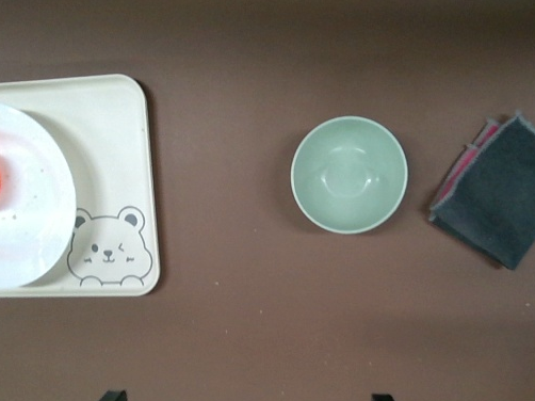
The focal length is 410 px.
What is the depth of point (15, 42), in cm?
50.1
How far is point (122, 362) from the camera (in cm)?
54.9
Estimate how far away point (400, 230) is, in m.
0.485
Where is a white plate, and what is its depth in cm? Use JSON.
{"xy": [1, 245], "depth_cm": 54.0}
